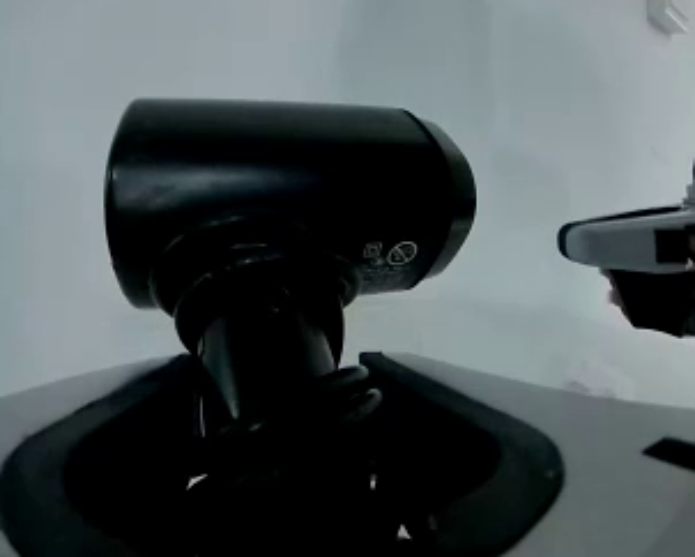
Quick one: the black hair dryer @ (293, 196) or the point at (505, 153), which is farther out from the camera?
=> the point at (505, 153)
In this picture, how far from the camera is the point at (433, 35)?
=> 0.371 m
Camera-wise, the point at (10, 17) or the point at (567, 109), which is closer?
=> the point at (10, 17)
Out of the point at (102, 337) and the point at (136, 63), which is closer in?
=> the point at (136, 63)
